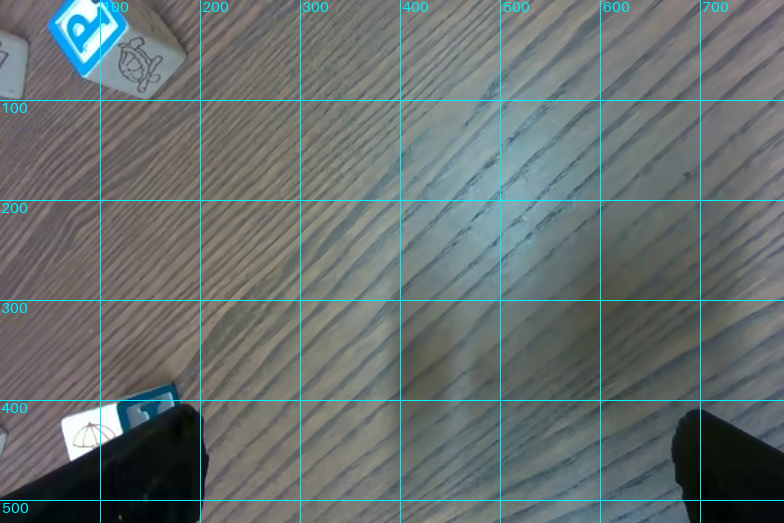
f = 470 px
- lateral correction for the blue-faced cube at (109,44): left
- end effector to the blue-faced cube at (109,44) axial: 13.5 centimeters
